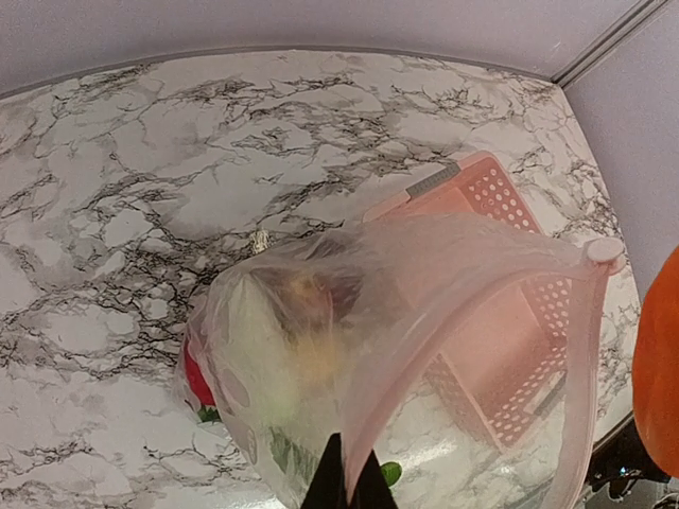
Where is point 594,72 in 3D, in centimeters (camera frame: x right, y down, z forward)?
(54.9, -41.7, 58.5)

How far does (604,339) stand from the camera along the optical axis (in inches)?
19.69

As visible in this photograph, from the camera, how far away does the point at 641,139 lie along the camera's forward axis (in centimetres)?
52.7

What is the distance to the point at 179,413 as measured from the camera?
12.26 inches

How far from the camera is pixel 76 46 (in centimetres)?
33.0

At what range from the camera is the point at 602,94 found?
585mm

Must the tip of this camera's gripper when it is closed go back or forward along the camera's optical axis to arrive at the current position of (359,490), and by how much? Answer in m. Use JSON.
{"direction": "back", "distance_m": 0.028}

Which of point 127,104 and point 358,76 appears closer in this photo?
point 127,104

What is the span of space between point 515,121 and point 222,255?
0.530 metres

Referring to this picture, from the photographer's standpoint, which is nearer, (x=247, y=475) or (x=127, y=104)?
(x=247, y=475)

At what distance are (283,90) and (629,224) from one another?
0.708 metres

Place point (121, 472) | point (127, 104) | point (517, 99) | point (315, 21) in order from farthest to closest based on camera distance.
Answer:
point (517, 99) → point (315, 21) → point (127, 104) → point (121, 472)

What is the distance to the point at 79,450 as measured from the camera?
0.875 ft

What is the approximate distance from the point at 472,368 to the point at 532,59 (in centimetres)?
62.3

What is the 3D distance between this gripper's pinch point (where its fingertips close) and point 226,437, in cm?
28.5

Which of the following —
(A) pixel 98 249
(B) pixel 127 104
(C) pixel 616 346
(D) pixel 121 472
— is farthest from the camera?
(C) pixel 616 346

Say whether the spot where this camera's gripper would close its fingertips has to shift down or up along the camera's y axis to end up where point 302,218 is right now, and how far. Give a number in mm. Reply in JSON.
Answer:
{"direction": "up", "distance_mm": 101}

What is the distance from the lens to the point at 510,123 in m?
0.549

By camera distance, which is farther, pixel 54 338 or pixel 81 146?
pixel 81 146

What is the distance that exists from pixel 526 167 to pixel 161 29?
1.949 feet

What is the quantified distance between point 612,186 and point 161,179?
0.821m

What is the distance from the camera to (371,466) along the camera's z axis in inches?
2.90

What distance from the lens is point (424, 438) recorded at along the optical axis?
14.65 inches

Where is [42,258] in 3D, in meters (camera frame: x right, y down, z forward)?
(-0.339, -0.004, 0.302)

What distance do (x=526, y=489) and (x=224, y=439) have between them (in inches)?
16.04

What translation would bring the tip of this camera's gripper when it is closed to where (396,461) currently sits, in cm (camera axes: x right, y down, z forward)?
(5.5, 17.0, 26.3)

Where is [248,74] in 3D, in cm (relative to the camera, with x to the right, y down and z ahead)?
(-13.1, -25.2, 42.7)
